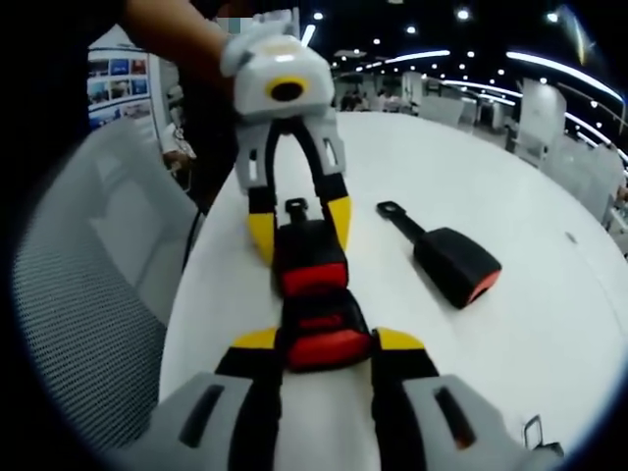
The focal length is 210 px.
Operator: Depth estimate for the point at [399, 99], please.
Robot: 392.4 cm.
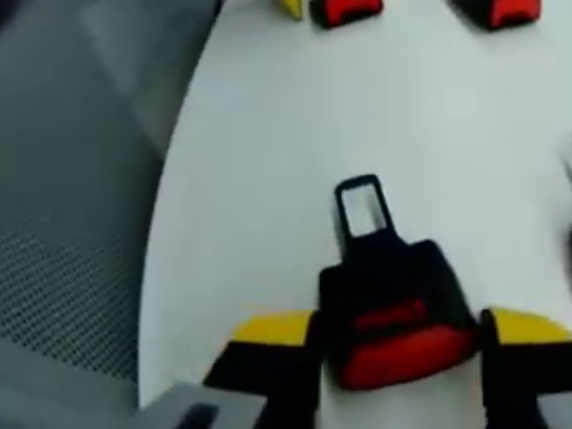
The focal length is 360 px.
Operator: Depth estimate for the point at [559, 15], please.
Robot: 18.1 cm.
